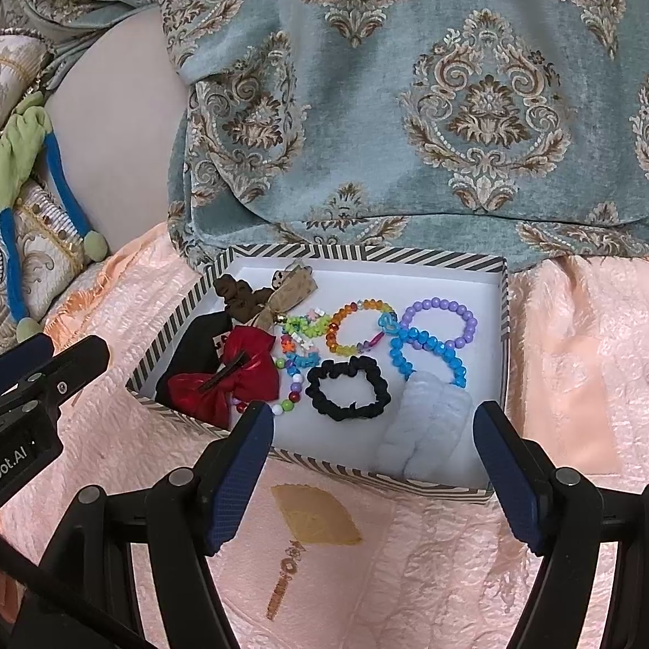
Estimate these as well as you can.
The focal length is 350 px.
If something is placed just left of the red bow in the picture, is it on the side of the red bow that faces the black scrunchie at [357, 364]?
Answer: no
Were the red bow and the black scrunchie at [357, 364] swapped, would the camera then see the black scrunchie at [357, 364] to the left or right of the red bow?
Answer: left
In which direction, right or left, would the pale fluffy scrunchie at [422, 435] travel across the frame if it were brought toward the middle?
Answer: left
